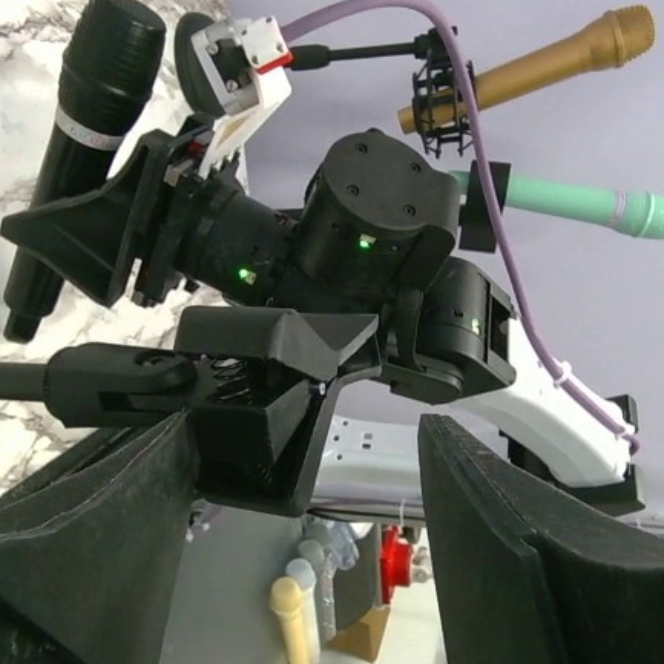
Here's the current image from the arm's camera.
the microphone at (114, 52) ahead of fingertips along the approach axis: 21.5cm.
the microphone at (114, 52) left-right relation to gripper: Left.
